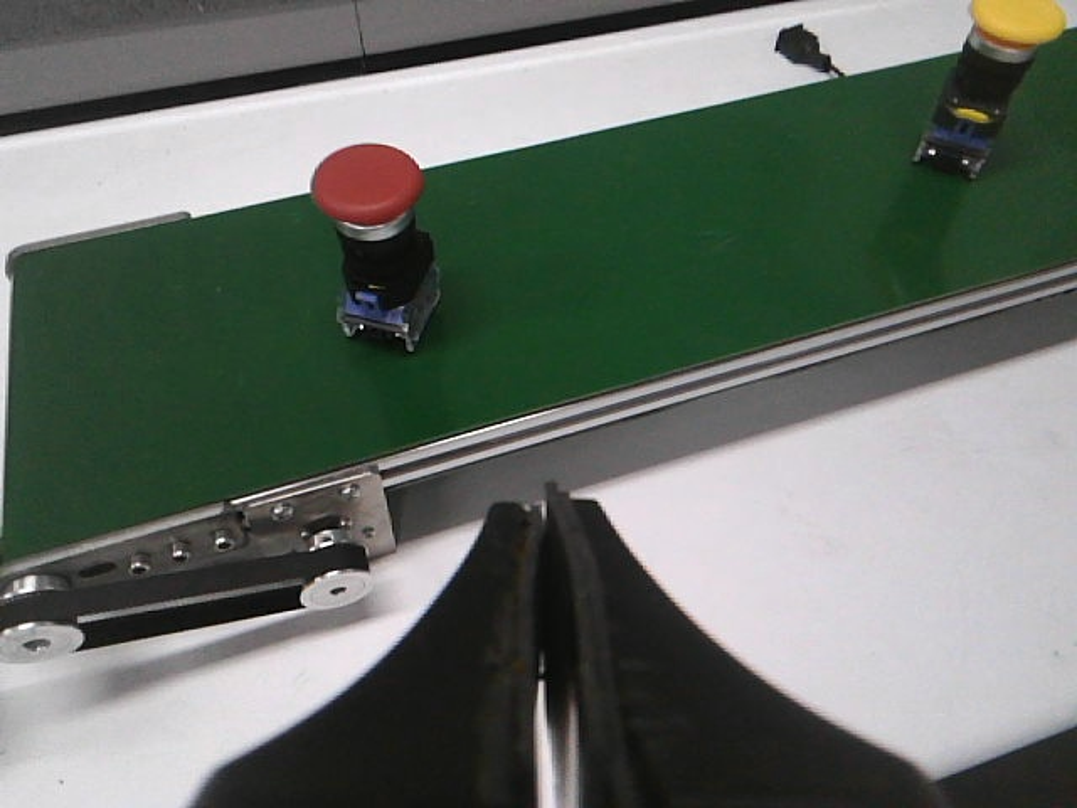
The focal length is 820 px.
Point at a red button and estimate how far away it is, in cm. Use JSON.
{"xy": [367, 184], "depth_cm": 27.4}
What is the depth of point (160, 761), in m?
0.307
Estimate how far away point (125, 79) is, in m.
0.517
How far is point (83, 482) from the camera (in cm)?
29.8
